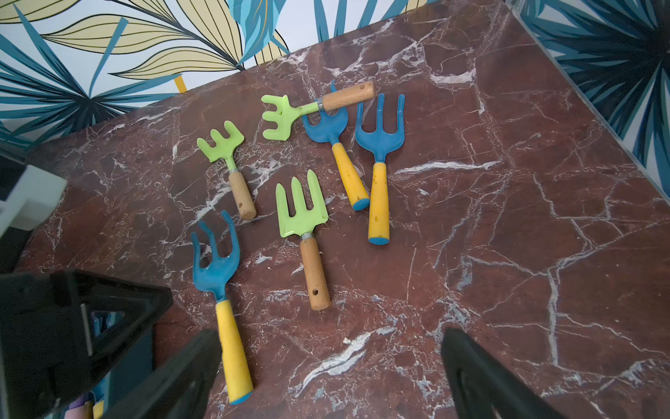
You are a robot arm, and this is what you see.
Compare the depth of point (322, 92) and point (403, 329). Which is farther? Tell me briefly.
Point (322, 92), by depth.
Is distance camera to point (325, 291) smaller than 13 cm?
no
From where the camera sits, does point (502, 359) lie nearer than point (83, 386)?
no
Please report the distance between the lens and point (97, 84). (in cm) Tell me briefly.
About 50.0 cm from the camera.
Point (180, 220) is how far from the camera (cm)? Tell me briefly.
Depth: 39.4 cm.
